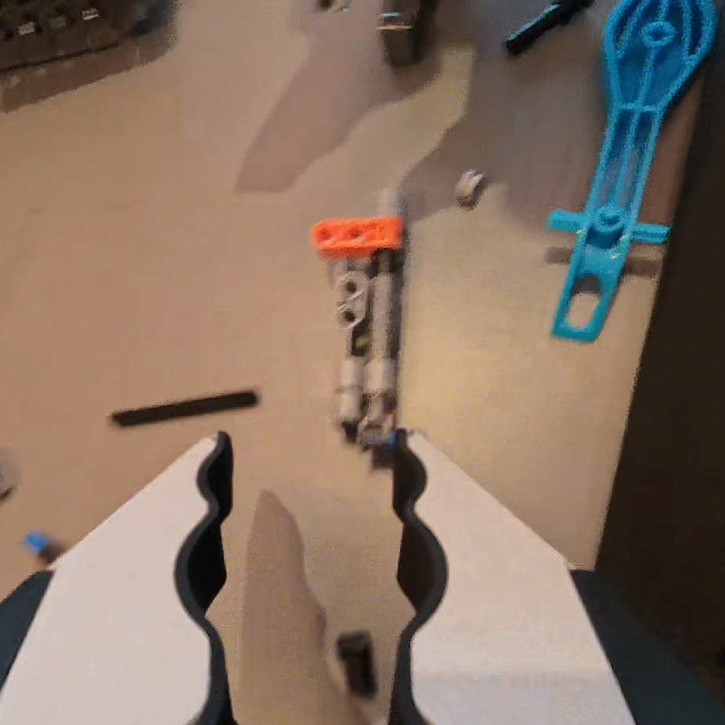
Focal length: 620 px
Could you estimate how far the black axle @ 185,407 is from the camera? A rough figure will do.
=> 7 inches.
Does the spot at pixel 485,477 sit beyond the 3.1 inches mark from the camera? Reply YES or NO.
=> YES.
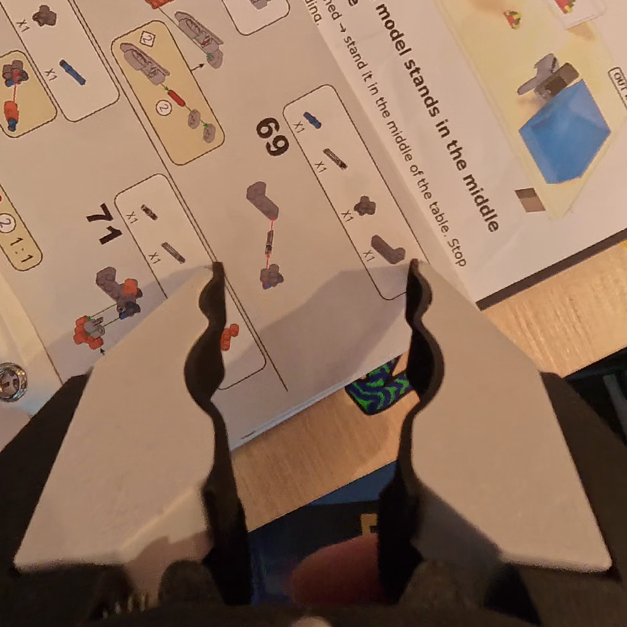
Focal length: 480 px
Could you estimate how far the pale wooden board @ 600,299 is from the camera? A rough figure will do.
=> 6 inches.
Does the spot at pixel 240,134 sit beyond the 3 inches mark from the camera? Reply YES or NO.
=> YES.
